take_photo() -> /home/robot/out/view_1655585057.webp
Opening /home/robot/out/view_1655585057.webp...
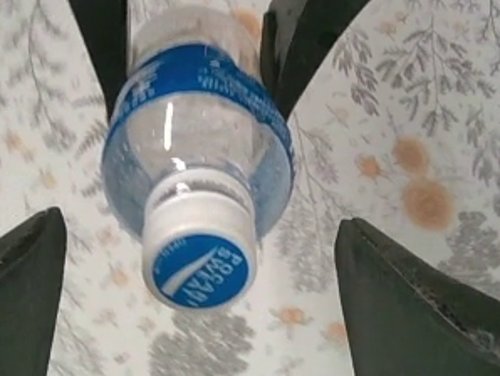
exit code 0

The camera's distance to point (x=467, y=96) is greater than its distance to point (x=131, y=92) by 355 millimetres.
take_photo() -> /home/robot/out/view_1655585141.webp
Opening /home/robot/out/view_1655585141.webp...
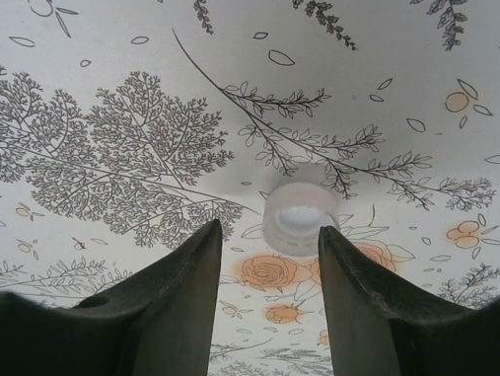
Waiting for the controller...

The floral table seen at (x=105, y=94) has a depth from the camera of 135 millimetres.
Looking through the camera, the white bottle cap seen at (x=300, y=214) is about 159 millimetres away.
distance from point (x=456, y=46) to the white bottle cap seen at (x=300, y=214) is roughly 82 millimetres
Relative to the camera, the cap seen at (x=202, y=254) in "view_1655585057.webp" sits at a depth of 165 millimetres.
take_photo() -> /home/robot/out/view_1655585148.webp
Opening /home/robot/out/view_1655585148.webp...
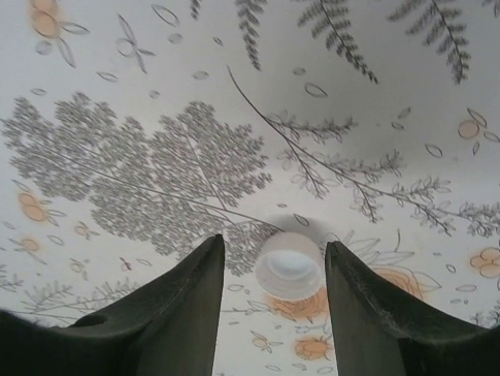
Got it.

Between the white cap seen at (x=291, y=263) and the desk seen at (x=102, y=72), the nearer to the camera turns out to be the desk.
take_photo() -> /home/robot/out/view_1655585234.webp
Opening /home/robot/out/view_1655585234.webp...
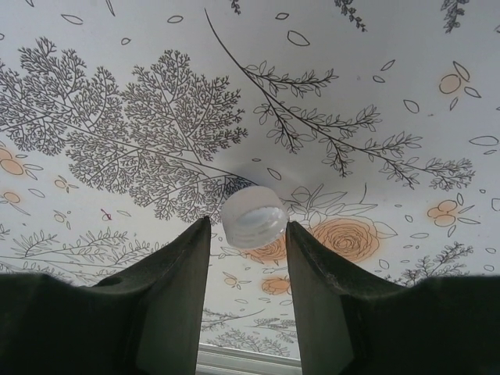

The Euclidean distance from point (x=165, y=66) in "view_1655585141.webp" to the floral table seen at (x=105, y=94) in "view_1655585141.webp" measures 25 millimetres.
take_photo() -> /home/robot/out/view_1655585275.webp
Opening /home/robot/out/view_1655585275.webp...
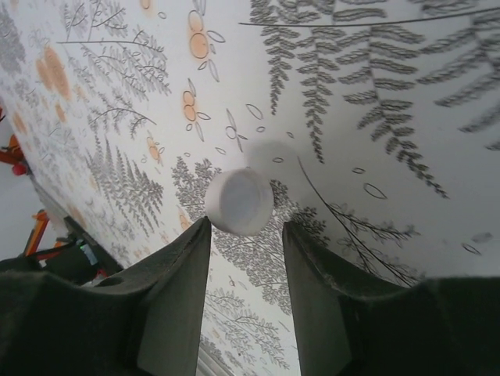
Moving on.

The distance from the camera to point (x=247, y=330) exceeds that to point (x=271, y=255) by 61 millimetres.
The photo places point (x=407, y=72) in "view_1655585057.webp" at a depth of 566 millimetres.
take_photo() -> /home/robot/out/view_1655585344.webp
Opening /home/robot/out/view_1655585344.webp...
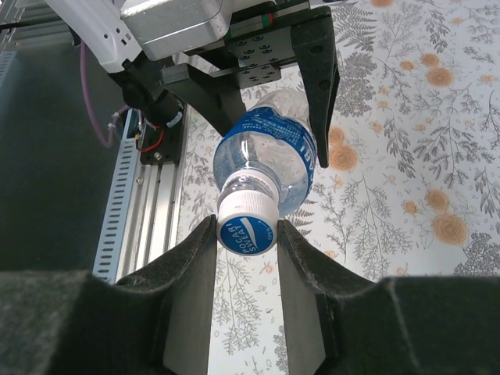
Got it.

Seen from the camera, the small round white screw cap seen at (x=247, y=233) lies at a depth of 122 millimetres.
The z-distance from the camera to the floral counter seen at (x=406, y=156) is 454 millimetres.
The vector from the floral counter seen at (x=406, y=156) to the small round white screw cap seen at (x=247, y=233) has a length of 410 millimetres.
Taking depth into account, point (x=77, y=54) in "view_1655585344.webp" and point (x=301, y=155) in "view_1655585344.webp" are 732 millimetres apart.
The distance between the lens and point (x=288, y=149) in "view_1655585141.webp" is 142 millimetres.
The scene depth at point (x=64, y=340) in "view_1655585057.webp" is 442 millimetres.
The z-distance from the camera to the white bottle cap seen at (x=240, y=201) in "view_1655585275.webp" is 139 millimetres.
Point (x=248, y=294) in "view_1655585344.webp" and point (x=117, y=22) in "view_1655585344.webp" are 412 millimetres apart.
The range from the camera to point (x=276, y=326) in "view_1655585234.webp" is 231 millimetres.
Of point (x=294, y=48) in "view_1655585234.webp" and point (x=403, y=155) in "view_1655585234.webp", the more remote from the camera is point (x=403, y=155) in "view_1655585234.webp".
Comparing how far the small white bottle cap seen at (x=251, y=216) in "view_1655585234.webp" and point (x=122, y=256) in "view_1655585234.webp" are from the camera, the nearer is the small white bottle cap seen at (x=251, y=216) in "view_1655585234.webp".
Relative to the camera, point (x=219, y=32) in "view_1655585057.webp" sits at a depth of 262 millimetres.
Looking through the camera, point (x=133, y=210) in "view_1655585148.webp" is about 198 millimetres away.
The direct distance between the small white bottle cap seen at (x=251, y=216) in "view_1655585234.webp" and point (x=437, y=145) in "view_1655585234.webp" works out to 85 millimetres.
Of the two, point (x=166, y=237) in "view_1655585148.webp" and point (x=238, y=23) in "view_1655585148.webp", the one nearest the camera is point (x=238, y=23) in "view_1655585148.webp".
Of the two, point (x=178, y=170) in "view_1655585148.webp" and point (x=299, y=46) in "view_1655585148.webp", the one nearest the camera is point (x=299, y=46) in "view_1655585148.webp".
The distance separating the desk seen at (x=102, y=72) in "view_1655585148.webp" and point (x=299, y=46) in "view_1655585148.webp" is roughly 78 millimetres.
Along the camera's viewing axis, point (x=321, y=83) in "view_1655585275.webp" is 107 millimetres out.
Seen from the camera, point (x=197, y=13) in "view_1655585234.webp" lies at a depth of 106 millimetres.
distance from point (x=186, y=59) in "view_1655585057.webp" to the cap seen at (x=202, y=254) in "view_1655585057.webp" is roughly 78 millimetres
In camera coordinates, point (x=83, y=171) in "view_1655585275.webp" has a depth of 356 millimetres.
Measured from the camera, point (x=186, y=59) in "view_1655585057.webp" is 216 millimetres away.
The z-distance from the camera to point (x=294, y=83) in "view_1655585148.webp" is 150 millimetres.
